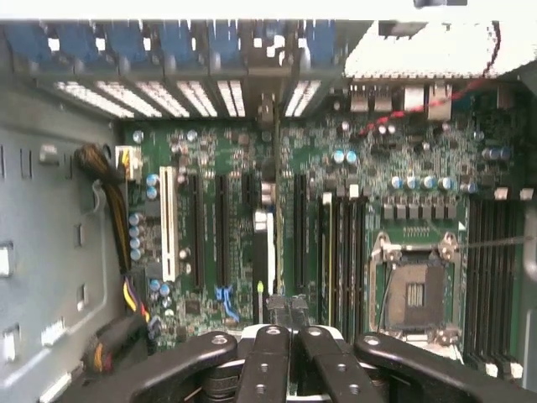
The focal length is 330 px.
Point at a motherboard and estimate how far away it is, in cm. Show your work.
Position in the image: (332, 213)
Edge pixels: (130, 233), (520, 229)
Size in the image = √((520 − 130)² + (233 − 229)²) = 390 px
Actual size ≈ 31.7 cm
Distance = focal length × actual size ÷ size in the image = 330 × 31.7 ÷ 390 = 26.8 cm
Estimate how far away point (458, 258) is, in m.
0.270
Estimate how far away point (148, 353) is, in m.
0.268
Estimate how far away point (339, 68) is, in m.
0.152
